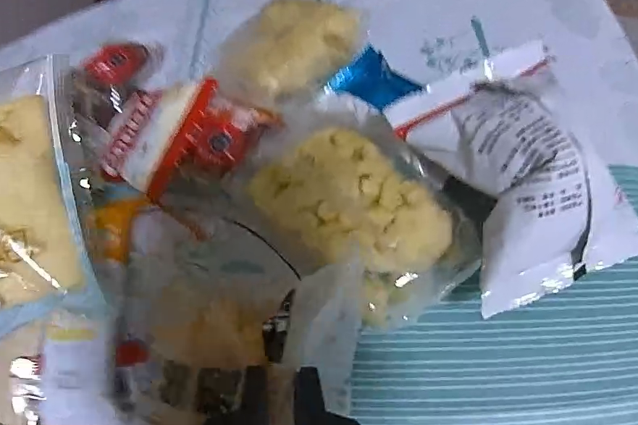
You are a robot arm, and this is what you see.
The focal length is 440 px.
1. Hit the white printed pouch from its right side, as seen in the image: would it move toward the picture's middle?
Yes.
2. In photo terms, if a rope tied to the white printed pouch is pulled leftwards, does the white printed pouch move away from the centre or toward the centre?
Toward the centre.
